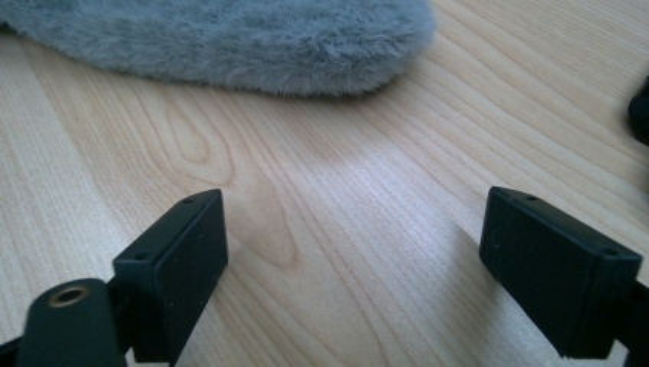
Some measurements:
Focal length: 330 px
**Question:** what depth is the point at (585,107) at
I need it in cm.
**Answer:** About 13.1 cm from the camera.

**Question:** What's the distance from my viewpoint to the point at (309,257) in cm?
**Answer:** The depth is 10.2 cm.

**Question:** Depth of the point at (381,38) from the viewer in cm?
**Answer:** Looks like 10.9 cm.

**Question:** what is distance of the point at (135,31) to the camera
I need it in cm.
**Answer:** It's roughly 11.7 cm from the lens.

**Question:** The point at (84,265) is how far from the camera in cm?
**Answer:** Depth: 10.0 cm.

